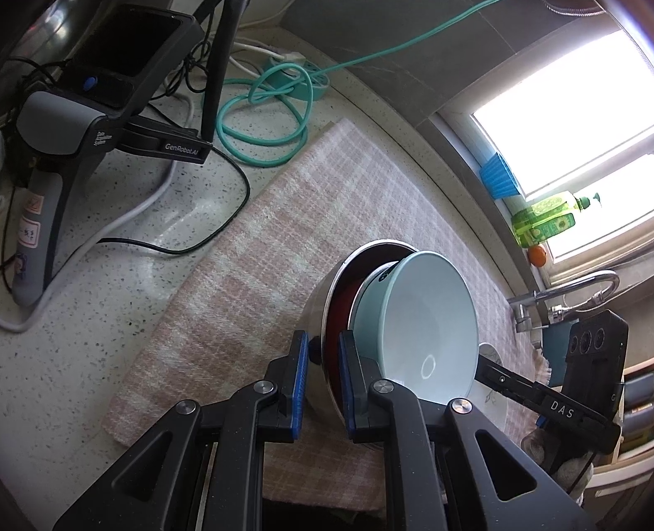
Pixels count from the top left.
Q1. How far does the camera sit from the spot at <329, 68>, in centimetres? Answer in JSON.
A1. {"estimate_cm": 30.1}

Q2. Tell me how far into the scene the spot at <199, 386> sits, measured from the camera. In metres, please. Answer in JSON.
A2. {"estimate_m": 0.136}

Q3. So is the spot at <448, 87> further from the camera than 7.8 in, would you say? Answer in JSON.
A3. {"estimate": true}

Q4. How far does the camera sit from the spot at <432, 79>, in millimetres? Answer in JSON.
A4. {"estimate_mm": 342}

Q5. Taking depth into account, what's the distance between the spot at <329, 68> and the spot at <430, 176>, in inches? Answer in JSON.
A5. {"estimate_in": 12.2}

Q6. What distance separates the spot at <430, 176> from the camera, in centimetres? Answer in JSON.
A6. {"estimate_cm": 49.2}

